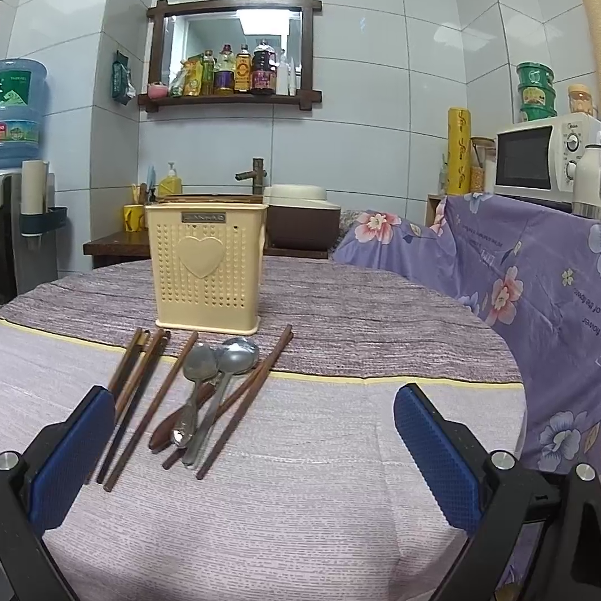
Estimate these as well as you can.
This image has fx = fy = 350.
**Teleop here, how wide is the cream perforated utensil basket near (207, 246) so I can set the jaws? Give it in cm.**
Around 13.5 cm across.

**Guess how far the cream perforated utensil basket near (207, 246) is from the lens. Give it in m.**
Somewhere near 0.399 m.

